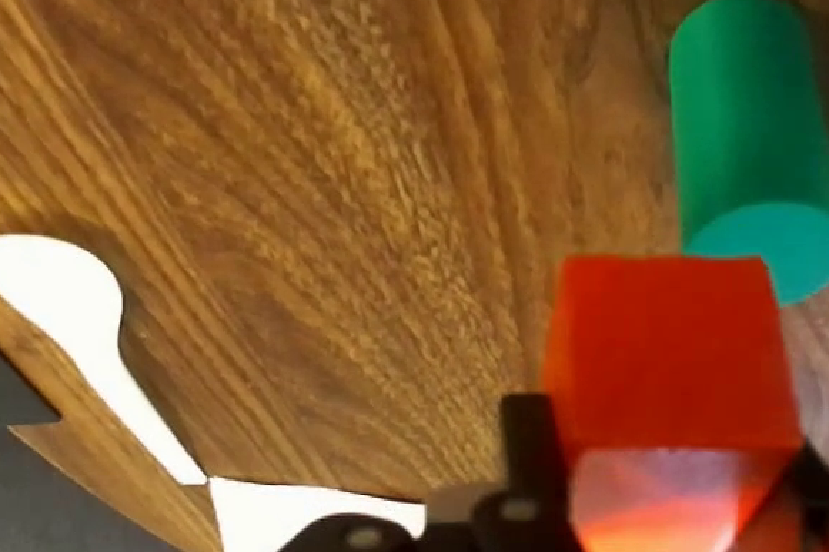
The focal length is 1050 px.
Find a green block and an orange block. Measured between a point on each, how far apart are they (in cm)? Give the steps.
Green block: pixel (751, 127), depth ≈ 18.9 cm
Orange block: pixel (669, 355), depth ≈ 14.0 cm
Gap across the image ≈ 4.8 cm
Depth gap = 18.9 − 14.0 = 4.9 cm
Distance = √(gap across the image² + depth gap²) = √(4.8² + 4.9²) = 6.9 cm
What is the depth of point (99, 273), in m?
0.293
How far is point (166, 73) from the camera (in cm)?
24.3
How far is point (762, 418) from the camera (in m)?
0.136
